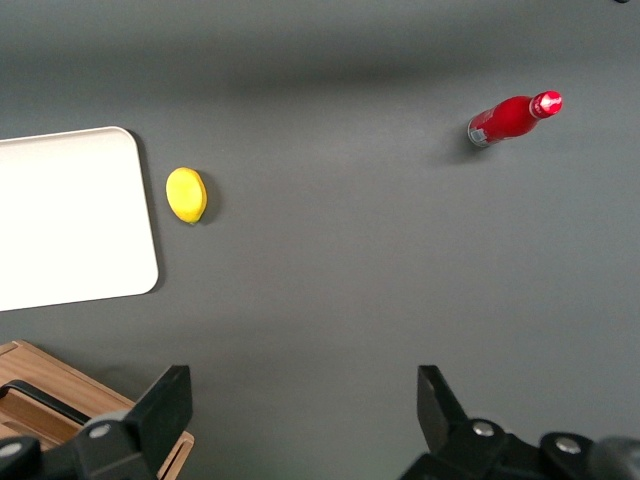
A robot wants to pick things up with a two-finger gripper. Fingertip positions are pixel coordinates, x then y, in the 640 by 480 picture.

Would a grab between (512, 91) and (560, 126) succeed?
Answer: Yes

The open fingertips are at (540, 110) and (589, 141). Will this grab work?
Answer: No

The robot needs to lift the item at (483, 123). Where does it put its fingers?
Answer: [[525, 90], [538, 130]]

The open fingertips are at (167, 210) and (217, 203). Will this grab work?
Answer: Yes

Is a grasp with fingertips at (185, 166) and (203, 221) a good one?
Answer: Yes

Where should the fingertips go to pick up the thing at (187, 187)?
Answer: [[161, 198], [218, 193]]

